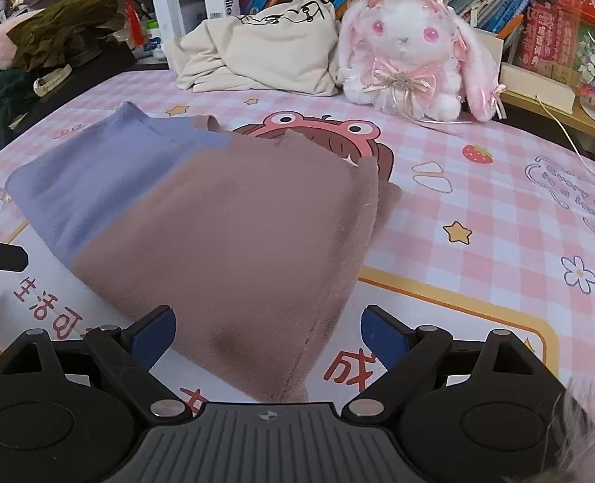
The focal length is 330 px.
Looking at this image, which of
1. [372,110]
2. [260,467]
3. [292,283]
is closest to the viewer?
[260,467]

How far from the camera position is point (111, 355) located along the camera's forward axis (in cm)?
7.1

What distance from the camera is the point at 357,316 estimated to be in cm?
21.4

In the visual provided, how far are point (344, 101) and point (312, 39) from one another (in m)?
0.115

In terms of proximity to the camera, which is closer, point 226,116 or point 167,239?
point 167,239

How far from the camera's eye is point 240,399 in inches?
6.93

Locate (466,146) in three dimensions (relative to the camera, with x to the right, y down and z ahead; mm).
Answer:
(199, -107, 348)

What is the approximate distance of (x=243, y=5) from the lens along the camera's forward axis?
20.59 inches

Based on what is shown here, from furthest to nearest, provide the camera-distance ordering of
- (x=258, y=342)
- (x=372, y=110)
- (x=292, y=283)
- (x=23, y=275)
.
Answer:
(x=372, y=110) > (x=23, y=275) > (x=292, y=283) > (x=258, y=342)

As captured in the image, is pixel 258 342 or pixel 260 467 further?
pixel 258 342

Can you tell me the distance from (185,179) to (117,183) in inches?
2.74

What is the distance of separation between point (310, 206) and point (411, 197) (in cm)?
10.0

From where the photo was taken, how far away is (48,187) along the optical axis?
28.5 centimetres

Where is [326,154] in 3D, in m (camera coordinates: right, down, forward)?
(0.028, -0.081, 0.307)

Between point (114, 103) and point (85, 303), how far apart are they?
0.441m

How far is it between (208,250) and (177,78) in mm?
475

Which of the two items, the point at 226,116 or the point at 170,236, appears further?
the point at 226,116

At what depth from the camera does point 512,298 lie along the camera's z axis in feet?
0.698

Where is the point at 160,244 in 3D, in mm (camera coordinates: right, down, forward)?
(-104, 3, 242)

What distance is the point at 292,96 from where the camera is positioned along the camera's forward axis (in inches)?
17.77

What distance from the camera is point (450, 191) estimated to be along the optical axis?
0.972 feet

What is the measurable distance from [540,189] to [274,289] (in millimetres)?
303

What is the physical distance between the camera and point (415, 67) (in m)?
0.346
